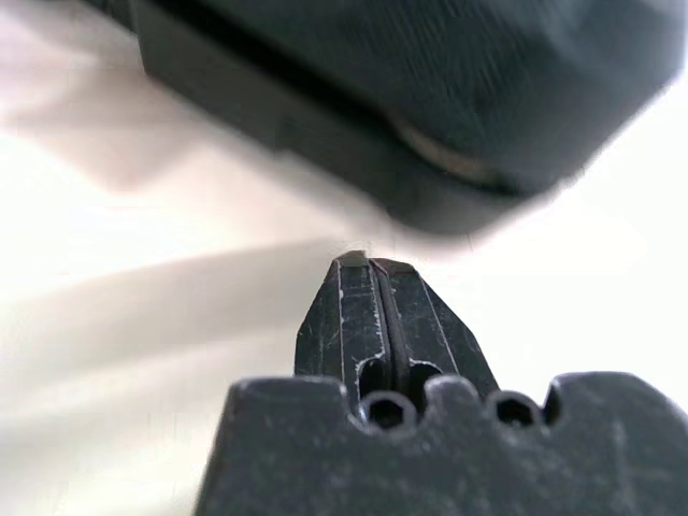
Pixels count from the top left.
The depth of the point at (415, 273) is 8.0 cm.
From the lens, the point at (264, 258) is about 10.8 cm away.
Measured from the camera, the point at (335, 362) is 6.1 cm away.
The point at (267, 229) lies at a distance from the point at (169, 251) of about 2.6 cm.
